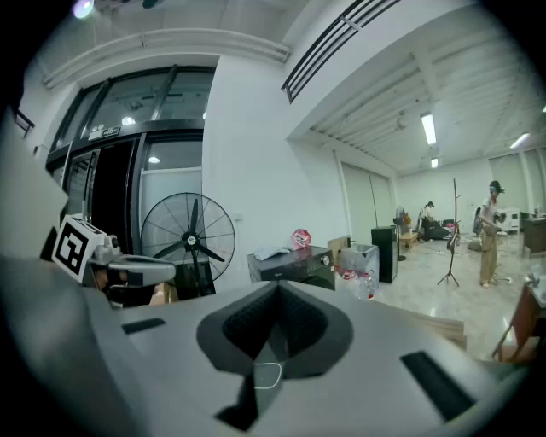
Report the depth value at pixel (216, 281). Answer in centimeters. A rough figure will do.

Around 125 cm

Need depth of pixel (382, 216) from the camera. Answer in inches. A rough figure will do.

Around 135 in

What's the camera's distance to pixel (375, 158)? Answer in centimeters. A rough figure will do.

Around 308 cm

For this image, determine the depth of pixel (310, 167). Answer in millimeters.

Around 2009 mm

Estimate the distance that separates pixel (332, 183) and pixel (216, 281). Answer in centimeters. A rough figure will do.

Around 235 cm

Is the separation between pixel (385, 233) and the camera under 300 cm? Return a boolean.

True

